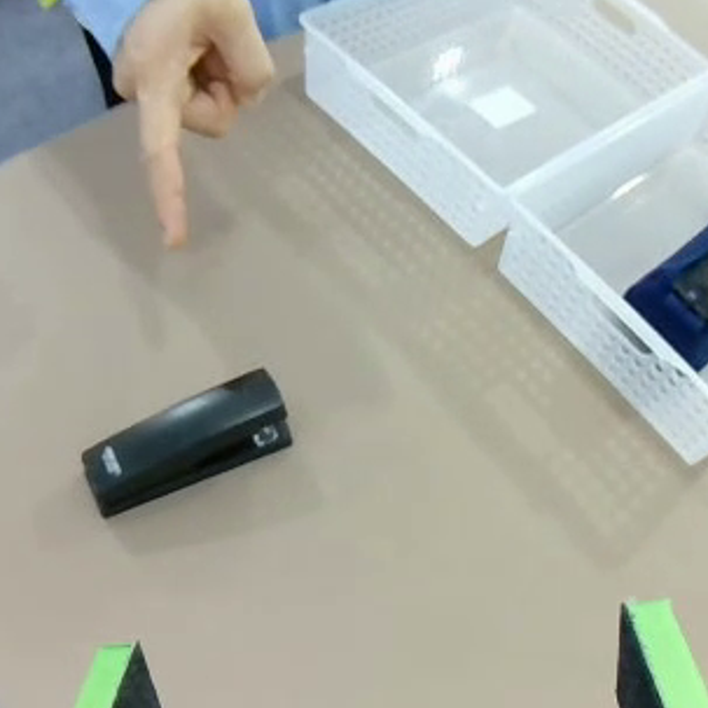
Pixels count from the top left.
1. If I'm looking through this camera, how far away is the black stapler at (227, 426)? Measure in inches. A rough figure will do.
18 in.
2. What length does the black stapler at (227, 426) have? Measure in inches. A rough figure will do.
5 in.
